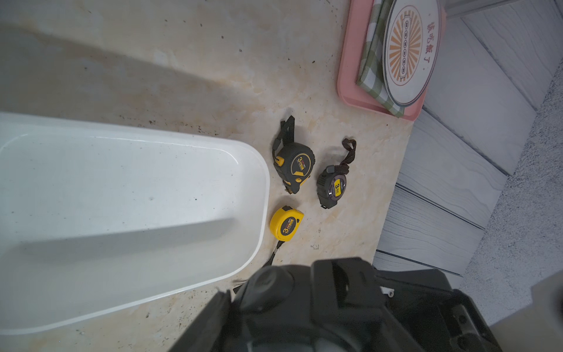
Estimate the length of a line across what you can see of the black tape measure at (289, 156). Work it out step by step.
Actual size: about 5.9 cm
Opposite edges: (274, 164), (308, 147)
Size in the image = sqrt((308 - 274)^2 + (164 - 147)^2) = 38 px
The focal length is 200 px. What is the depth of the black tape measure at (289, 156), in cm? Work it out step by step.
Distance = focal length * actual size / size in the image = 200 * 5.9 / 38 = 31.1 cm
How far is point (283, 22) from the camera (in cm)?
26.1
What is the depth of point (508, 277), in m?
0.465
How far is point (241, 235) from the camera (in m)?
0.291
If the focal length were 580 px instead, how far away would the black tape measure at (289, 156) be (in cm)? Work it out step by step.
Distance = focal length * actual size / size in the image = 580 * 5.9 / 38 = 90.1 cm
